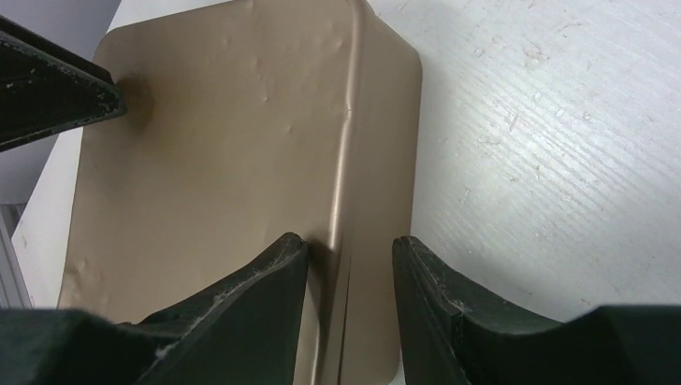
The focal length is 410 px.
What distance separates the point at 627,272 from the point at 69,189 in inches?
18.02

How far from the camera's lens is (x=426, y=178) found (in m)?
0.195

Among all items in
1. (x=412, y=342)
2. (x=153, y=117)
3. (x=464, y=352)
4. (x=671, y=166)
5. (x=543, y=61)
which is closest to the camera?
(x=464, y=352)

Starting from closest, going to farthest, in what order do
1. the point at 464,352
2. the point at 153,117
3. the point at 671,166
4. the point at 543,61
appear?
the point at 464,352 → the point at 671,166 → the point at 543,61 → the point at 153,117

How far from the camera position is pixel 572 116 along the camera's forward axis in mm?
160

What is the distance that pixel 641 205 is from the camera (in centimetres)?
14.5

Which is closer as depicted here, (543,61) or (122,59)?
(543,61)

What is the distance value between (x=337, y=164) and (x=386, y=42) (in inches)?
2.28

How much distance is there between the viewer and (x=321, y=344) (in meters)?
0.143

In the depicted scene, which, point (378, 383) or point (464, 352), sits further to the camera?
point (378, 383)

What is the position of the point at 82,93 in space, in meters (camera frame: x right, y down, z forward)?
(-0.117, -0.045, 0.188)

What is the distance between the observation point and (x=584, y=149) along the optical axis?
6.18 inches

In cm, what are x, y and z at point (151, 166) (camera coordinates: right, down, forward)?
(-9.5, -1.3, 20.7)

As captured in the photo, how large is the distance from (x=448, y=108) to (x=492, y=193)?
4.5 centimetres

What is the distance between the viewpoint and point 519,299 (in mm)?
167

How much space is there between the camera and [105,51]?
239mm

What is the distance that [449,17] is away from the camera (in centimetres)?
19.3

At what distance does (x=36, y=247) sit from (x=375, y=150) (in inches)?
17.62

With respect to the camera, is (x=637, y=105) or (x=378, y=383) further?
(x=378, y=383)

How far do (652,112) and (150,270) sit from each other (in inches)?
8.90

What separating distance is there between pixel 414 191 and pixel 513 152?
0.049m

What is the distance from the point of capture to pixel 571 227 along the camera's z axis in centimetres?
15.8

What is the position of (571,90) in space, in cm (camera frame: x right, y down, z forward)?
(9.4, -4.2, 16.1)
